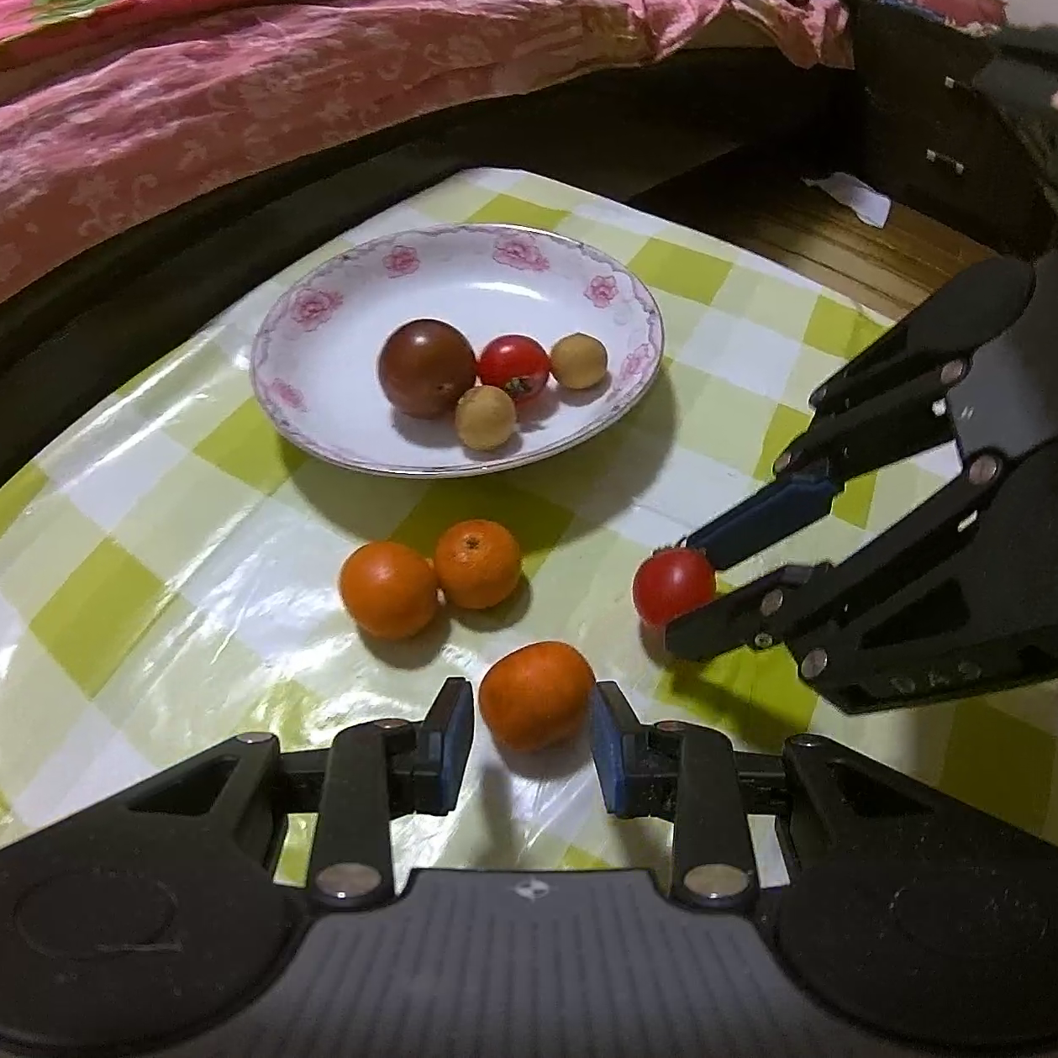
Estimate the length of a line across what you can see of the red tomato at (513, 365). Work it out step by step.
Physical size ≈ 2.9 cm
Endpoints: (484, 348), (545, 383)
Apparent size = √((545 − 484)² + (383 − 348)²) = 70 px
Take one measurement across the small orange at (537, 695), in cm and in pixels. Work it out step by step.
Physical size ≈ 2.7 cm
Endpoints: (521, 647), (554, 742)
Apparent size = √((554 − 521)² + (742 − 647)²) = 101 px
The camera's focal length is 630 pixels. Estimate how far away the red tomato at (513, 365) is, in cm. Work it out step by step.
Depth = focal length × physical size / apparent size = 630 × 2.9 / 70 = 26.1 cm
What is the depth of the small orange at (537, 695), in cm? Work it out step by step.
Depth = focal length × physical size / apparent size = 630 × 2.7 / 101 = 16.8 cm
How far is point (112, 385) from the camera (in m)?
0.276
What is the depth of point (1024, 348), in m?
0.109
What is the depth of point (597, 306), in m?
0.292
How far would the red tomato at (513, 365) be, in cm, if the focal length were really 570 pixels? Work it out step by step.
Depth = focal length × physical size / apparent size = 570 × 2.9 / 70 = 23.6 cm
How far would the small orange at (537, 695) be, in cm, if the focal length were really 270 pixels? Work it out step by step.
Depth = focal length × physical size / apparent size = 270 × 2.7 / 101 = 7.2 cm
